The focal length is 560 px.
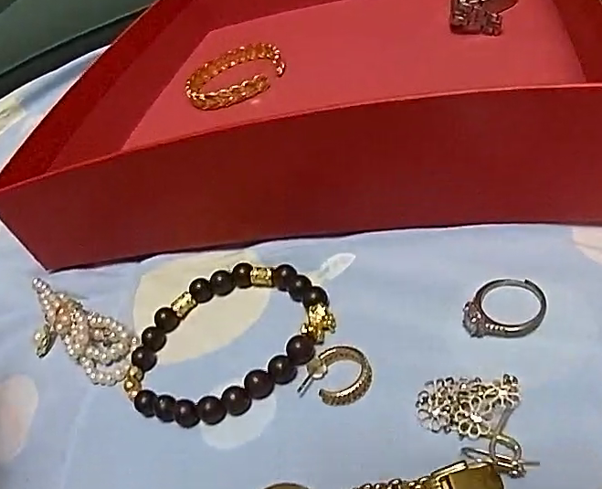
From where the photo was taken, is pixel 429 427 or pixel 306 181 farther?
pixel 306 181

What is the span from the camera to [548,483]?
110 millimetres

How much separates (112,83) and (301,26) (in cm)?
12.2

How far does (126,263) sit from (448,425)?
148mm

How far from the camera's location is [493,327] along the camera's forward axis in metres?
0.145

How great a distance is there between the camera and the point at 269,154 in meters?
0.170

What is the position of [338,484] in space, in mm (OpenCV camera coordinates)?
(9, 58, 128)

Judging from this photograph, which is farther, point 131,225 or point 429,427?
point 131,225

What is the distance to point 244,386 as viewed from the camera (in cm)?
15.7

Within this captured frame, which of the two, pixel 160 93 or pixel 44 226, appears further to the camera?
pixel 160 93

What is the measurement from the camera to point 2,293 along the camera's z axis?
0.248 metres

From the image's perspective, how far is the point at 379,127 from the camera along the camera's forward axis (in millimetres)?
155

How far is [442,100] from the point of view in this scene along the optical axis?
0.144 metres

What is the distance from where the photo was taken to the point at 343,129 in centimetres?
15.8

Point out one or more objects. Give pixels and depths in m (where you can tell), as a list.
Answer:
- gold hoop (340, 376)
- red tray (335, 186): 0.174 m
- gold bracelet (236, 74)
- pearl necklace (85, 331)
- dark red watch (480, 7): 0.272 m
- dark bead bracelet (236, 354)

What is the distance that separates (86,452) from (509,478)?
0.420 ft

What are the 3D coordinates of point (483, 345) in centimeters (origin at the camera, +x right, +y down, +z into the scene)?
(4.9, 2.6, 14.3)

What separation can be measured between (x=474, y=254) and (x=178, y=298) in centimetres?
9.8
